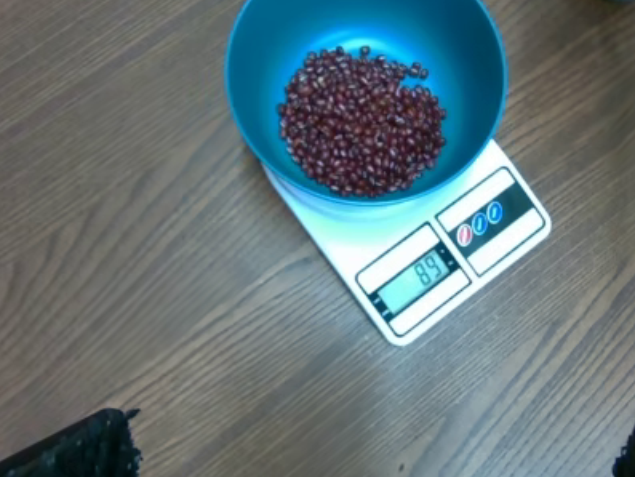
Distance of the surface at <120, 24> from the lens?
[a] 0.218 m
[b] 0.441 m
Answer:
b
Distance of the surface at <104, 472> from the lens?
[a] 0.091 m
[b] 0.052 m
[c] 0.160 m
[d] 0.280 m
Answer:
a
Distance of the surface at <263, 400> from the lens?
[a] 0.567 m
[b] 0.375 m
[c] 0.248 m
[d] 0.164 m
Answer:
b
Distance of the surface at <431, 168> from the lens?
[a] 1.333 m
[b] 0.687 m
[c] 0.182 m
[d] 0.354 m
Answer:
d
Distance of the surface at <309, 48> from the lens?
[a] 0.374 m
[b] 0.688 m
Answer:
a
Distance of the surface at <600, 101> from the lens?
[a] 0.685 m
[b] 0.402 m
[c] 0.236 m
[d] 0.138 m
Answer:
b
